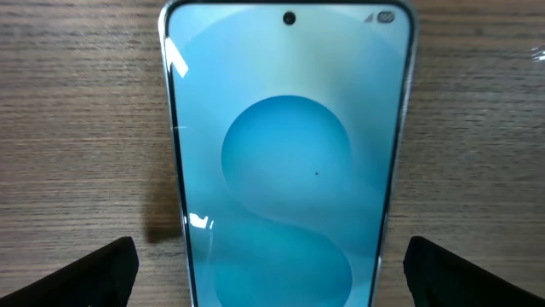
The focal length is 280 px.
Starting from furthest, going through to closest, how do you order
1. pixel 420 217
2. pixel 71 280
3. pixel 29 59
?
pixel 420 217
pixel 29 59
pixel 71 280

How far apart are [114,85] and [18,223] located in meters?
0.066

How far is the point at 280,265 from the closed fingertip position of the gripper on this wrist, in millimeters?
15

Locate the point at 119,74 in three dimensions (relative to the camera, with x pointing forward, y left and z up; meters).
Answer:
(0.087, 0.049, 0.025)

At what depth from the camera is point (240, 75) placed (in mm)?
85

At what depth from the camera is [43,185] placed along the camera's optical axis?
3.85 inches

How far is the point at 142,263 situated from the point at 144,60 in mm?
77

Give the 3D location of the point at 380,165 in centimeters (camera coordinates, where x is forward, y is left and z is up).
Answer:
(9.6, -3.7, -0.4)

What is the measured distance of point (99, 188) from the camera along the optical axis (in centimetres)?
9.9

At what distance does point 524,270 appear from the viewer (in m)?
0.116

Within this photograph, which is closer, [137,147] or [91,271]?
[91,271]

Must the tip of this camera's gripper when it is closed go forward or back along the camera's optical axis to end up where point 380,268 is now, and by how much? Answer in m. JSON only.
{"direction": "forward", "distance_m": 0.018}

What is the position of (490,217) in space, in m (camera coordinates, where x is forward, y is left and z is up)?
(0.107, -0.085, -0.025)

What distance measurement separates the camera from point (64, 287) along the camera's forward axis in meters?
0.062

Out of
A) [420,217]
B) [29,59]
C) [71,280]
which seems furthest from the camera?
[420,217]

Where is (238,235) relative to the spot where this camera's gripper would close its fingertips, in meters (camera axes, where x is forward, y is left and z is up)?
(0.007, 0.012, 0.004)

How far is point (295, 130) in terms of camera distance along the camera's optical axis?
9.0cm

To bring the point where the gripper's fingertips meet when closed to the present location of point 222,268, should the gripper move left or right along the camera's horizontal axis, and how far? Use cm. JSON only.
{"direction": "left", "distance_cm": 1.9}

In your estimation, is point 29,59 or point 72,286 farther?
point 29,59

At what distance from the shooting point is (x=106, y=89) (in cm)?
8.8

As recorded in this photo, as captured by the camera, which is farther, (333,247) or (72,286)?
(333,247)

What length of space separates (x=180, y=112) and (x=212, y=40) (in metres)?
0.024

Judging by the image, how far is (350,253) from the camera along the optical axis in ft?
0.351

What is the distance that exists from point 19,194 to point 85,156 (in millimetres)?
30

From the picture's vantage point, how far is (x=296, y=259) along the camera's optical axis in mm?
106

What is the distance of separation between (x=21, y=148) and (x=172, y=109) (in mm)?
55

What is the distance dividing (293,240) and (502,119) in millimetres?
85
